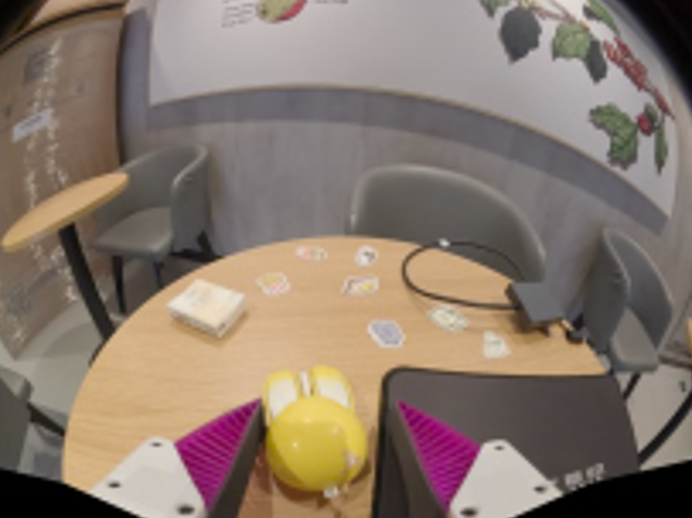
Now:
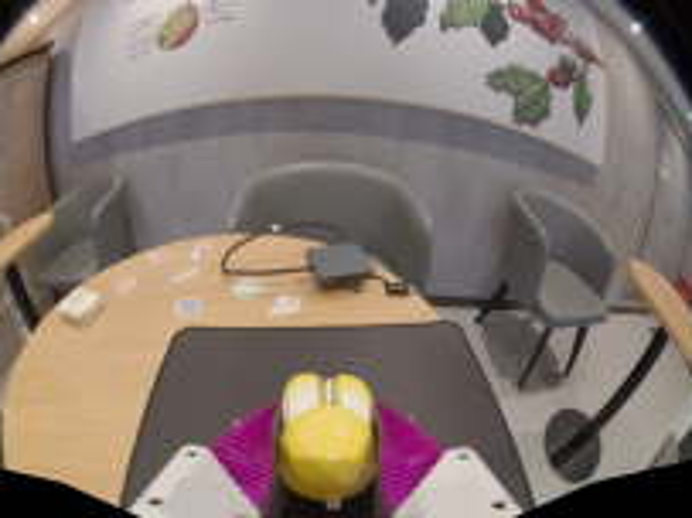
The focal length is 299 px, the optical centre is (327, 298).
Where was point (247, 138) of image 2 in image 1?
[354, 128]
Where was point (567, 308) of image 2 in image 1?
[632, 354]
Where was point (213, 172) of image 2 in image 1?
[312, 158]
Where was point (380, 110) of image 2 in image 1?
[493, 125]
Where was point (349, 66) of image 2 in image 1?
[467, 75]
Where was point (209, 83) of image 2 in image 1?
[318, 64]
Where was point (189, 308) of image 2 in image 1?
[388, 335]
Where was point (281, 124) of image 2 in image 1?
[392, 120]
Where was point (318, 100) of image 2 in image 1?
[434, 103]
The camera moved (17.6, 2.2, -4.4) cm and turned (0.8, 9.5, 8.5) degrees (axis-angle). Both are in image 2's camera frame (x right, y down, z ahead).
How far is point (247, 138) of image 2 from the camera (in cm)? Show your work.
Match in image 1: (354, 128)
Lens distortion: too large to triangulate
Estimated depth: about 112.8 cm
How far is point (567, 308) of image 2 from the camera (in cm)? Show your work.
Match in image 1: (632, 354)
Lens distortion: too large to triangulate
Estimated depth: about 92.7 cm
